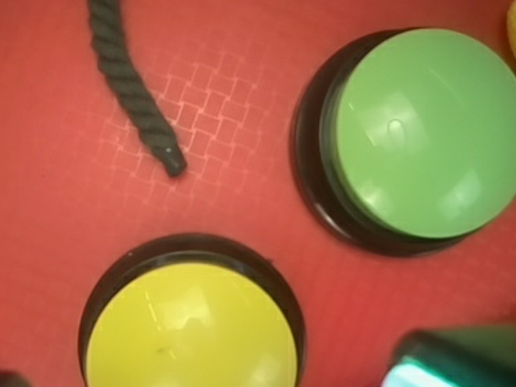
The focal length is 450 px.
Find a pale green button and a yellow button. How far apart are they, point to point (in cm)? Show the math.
Pale green button: at (430, 133), depth ≈ 14.5 cm
Yellow button: at (191, 363), depth ≈ 14.3 cm
Gap across the image ≈ 10.7 cm
Depth gap = 14.5 - 14.3 = 0.2 cm
Total distance = sqrt(gap across the image^2 + depth gap^2) = sqrt(10.7^2 + 0.2^2) = 10.7 cm
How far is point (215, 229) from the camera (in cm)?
17.8
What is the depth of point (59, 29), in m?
0.17
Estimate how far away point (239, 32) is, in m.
0.18
